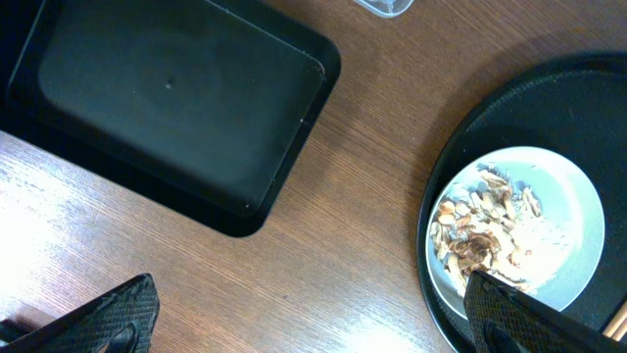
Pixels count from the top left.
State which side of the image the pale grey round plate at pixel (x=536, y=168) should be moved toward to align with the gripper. left
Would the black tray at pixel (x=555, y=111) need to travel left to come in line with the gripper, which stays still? yes
